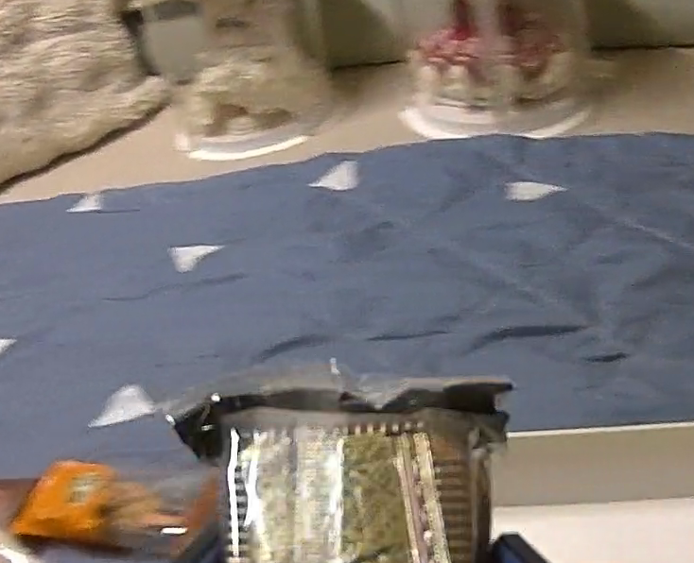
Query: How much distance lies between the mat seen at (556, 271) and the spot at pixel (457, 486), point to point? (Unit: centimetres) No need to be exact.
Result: 34 centimetres.
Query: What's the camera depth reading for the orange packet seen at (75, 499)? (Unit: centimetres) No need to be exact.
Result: 36 centimetres.
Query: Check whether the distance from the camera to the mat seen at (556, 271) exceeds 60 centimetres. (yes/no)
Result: No.
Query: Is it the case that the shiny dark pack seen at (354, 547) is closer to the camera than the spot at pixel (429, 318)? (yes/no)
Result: Yes.
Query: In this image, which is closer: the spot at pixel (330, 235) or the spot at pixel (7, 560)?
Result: The spot at pixel (7, 560).
